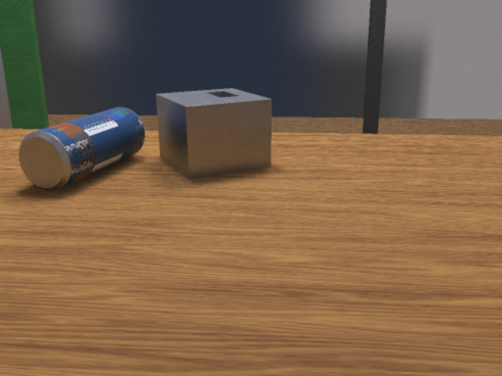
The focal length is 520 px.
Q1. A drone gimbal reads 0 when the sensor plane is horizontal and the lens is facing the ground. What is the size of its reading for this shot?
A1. 72 deg

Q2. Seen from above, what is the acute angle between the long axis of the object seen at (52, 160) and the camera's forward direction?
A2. 19 deg

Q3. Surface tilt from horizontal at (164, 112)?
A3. 90 deg

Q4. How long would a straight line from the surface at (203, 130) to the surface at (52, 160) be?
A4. 132 mm

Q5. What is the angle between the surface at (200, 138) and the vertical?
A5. 0 deg

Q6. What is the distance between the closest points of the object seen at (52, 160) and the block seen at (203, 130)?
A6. 15 mm

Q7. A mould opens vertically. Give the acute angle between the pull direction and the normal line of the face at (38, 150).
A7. 90 deg

